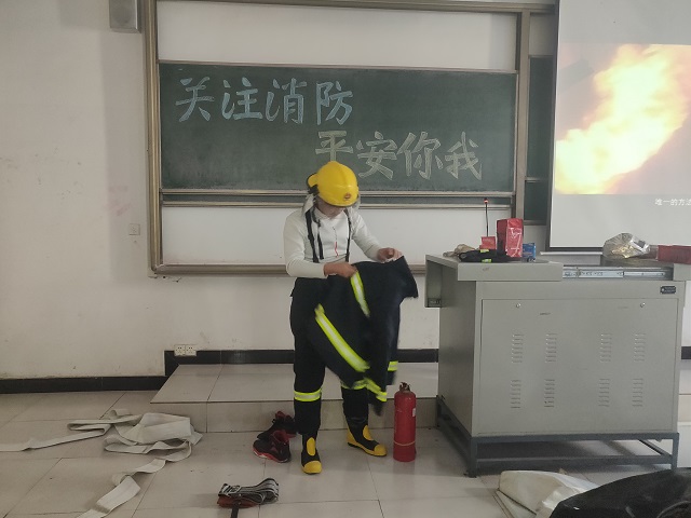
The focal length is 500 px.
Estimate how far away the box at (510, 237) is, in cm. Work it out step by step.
Edge pixels: (511, 217), (511, 257)
Physical span ≈ 25.0 cm
Span in the image = 257 − 217 = 40 px
Distance = focal length × physical span ÷ span in the image = 500 × 25.0 ÷ 40 = 312.5 cm
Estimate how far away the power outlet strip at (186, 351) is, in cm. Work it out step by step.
Edge pixels: (173, 351), (196, 351)
Physical span ≈ 19.1 cm
Span in the image = 196 − 173 = 23 px
Distance = focal length × physical span ÷ span in the image = 500 × 19.1 ÷ 23 = 415.2 cm
